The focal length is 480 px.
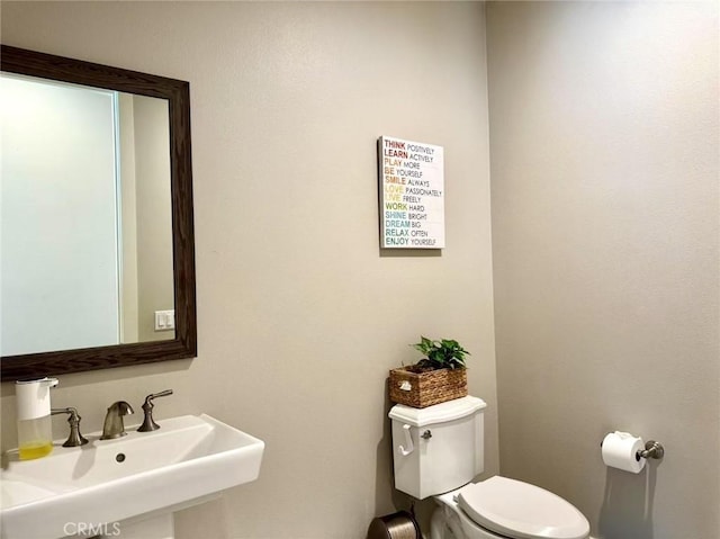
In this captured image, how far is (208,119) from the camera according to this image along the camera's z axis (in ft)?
5.17

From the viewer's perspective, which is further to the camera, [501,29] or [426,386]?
[501,29]

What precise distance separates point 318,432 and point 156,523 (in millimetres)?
714

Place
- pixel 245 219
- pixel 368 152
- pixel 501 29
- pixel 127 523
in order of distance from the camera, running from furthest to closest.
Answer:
pixel 501 29 > pixel 368 152 > pixel 245 219 > pixel 127 523

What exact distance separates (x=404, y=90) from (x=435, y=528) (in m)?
1.84

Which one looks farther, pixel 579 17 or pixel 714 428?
pixel 579 17

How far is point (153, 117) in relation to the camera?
148cm

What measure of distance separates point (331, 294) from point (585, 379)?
1.13 meters

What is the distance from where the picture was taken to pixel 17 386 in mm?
1180

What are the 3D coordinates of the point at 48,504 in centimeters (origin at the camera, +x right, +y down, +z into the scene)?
(-61, 46, 95)

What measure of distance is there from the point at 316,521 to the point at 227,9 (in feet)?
6.01

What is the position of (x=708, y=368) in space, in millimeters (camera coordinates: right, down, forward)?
(1209, 344, 1685)

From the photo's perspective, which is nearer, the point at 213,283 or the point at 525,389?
the point at 213,283

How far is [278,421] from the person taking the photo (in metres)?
1.71

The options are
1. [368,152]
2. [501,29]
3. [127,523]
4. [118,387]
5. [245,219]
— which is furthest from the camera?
[501,29]

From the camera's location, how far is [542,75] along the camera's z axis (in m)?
2.17

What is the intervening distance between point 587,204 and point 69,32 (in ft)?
6.27

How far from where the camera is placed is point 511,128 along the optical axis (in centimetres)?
231

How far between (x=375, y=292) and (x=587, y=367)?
94cm

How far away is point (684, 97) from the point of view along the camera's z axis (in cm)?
172

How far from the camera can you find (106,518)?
1024mm

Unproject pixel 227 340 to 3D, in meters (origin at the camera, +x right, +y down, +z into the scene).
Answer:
(-0.44, 0.23, 1.60)

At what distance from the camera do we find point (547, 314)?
2.17m
